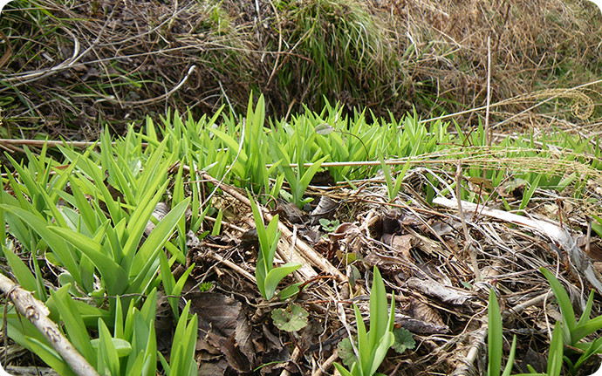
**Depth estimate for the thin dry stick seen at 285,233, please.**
727 millimeters.

